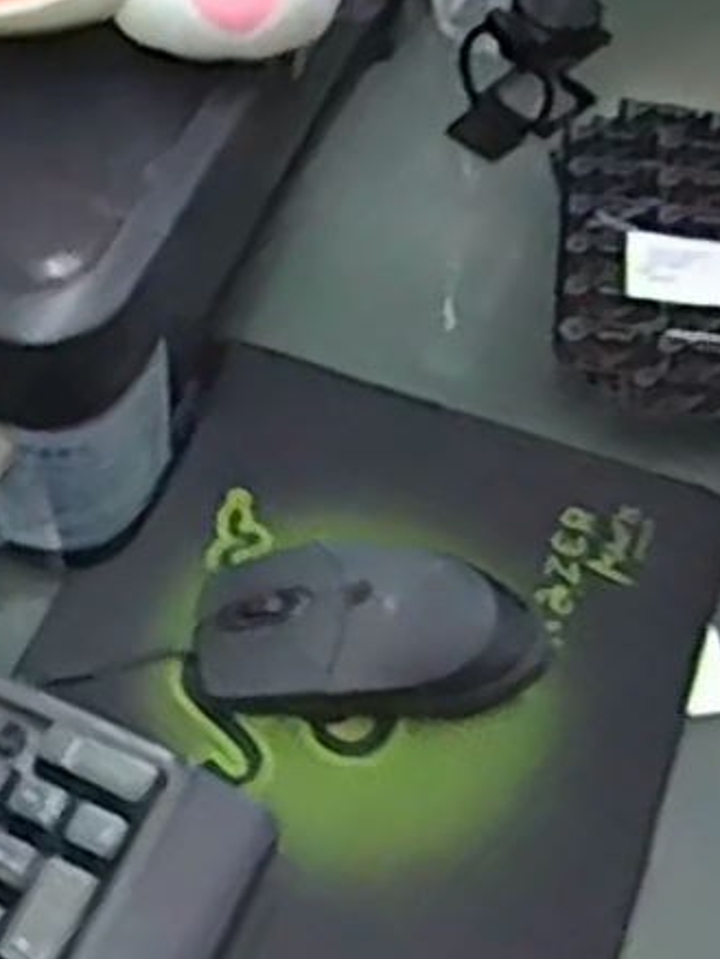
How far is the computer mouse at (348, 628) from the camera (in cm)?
53.3
